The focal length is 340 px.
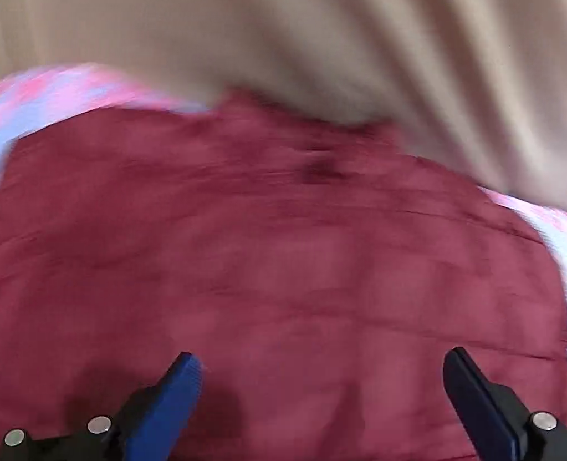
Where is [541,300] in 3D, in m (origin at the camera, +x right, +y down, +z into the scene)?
(0.280, 0.070, 0.288)

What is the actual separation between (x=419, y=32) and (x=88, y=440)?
359 mm

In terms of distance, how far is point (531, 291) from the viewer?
289mm

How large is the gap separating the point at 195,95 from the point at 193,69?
0.104 ft

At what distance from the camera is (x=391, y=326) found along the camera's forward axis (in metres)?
0.235

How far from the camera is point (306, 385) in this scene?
0.664 feet

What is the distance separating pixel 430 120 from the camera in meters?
0.335

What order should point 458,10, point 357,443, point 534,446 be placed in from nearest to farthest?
point 534,446, point 357,443, point 458,10

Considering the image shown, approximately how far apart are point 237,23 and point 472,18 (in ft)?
0.726

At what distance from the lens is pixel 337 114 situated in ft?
1.142

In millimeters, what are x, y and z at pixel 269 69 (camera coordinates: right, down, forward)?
(-17, -161, 315)

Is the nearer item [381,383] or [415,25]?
[381,383]

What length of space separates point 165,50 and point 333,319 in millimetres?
297

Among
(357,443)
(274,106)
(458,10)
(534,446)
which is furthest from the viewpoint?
(274,106)

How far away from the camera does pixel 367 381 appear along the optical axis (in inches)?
8.27

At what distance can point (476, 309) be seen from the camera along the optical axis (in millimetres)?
259

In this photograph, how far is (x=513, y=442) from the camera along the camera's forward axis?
56 millimetres

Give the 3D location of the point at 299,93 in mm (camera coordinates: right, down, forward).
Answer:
(14, -142, 334)

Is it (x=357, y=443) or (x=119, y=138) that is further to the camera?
(x=119, y=138)

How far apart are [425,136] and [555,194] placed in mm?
253

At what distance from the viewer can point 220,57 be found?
1.005 ft

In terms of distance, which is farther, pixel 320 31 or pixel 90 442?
pixel 320 31

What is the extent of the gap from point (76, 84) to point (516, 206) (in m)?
0.580
